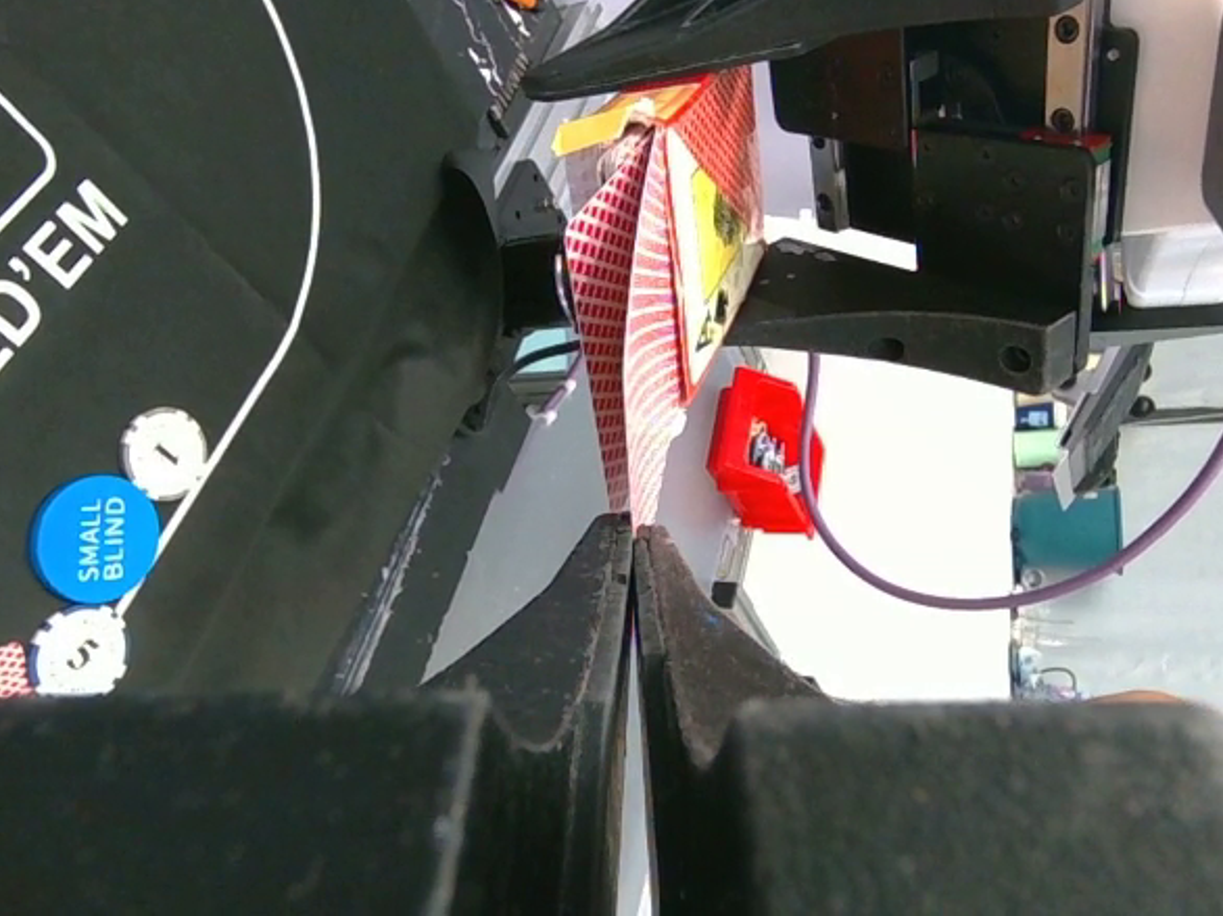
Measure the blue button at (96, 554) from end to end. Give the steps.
Real span ~ 5.0 cm
Edges: (96, 476), (96, 604)
Span in pixels = 604 - 476 = 128 px
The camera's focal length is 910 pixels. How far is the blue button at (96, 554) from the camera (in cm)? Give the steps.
Distance = focal length * real span / span in pixels = 910 * 5.0 / 128 = 35.5 cm
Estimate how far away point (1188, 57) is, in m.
0.186
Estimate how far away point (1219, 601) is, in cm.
245.4
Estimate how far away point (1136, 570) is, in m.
2.574
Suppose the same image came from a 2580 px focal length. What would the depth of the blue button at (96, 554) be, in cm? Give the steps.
Distance = focal length * real span / span in pixels = 2580 * 5.0 / 128 = 100.8 cm
